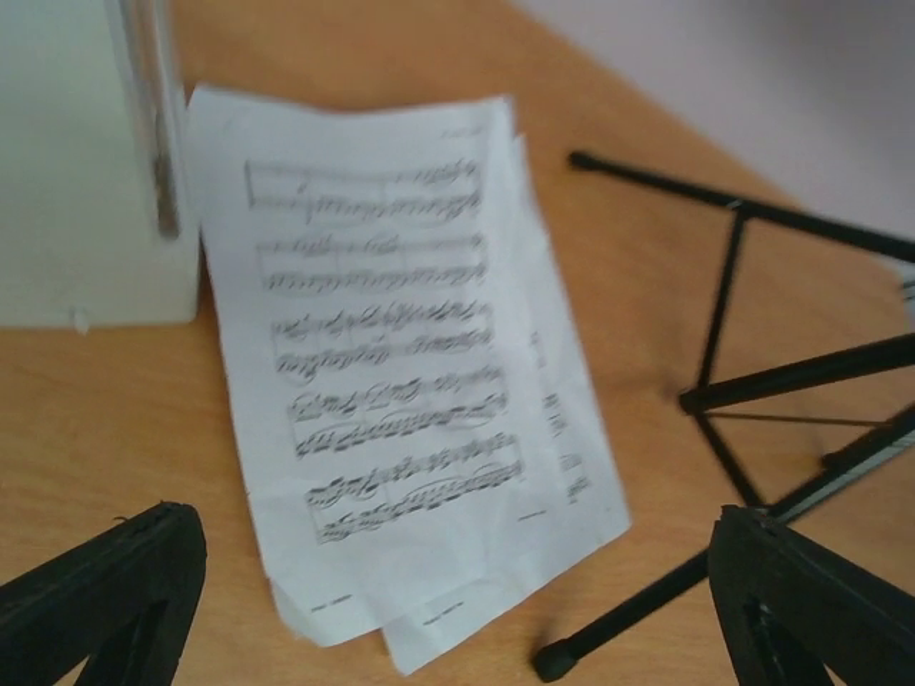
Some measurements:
- To wedge a folded napkin into the gap between the metronome and the sheet-music pages, which side of the metronome should it go against, from the camera's view: left or right?
- right
- Would the centre of the photo get closer to the metronome if the metronome were nudged slightly leftward?
- no
- If the camera's view of one object were obstructed by the other after lining them up, which would be getting obstructed, the metronome or the sheet-music pages?
- the sheet-music pages
- Which of the sheet-music pages or the metronome leaves more empty space between itself and the bottom of the image?
- the metronome
